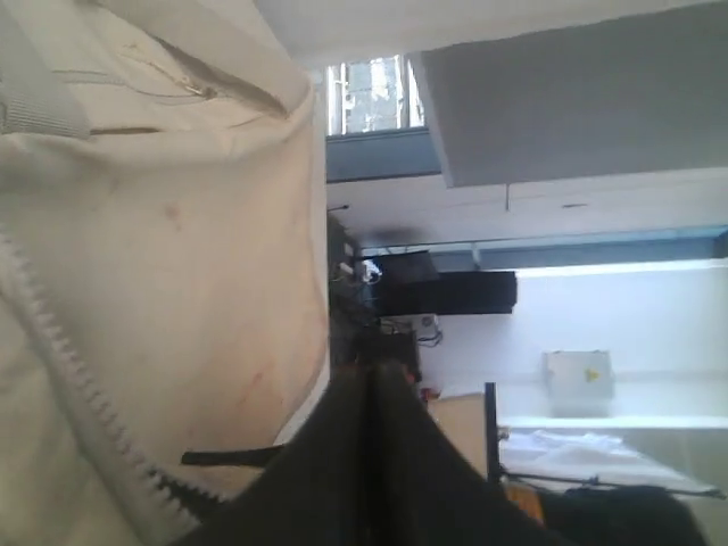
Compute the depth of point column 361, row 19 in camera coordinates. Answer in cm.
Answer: 81.0 cm
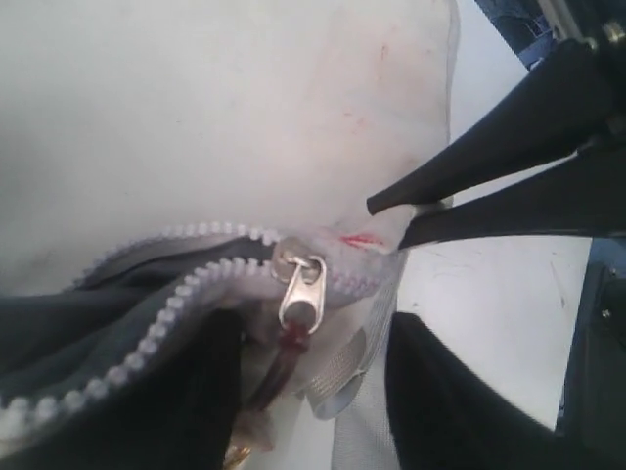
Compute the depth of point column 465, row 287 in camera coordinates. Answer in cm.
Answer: 40.9 cm
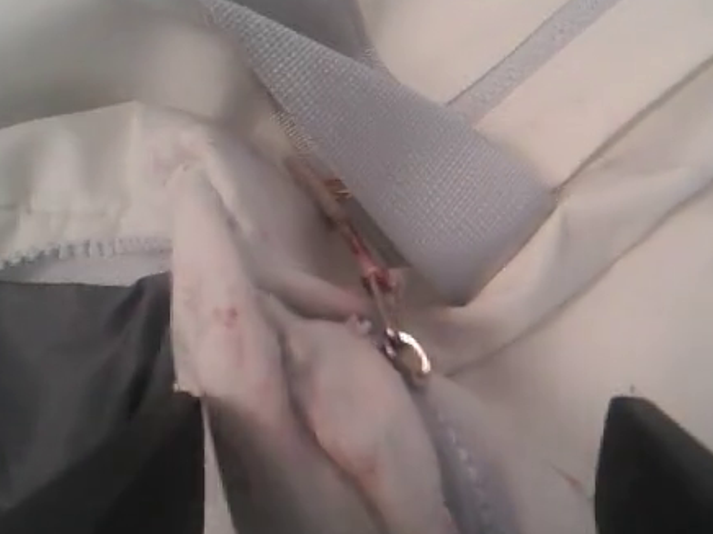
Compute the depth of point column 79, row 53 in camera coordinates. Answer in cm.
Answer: 19.7 cm
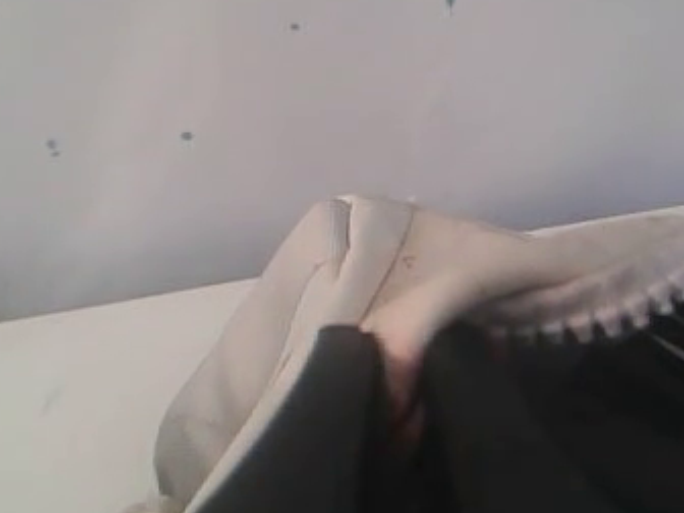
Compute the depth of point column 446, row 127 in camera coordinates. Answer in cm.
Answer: 66.7 cm
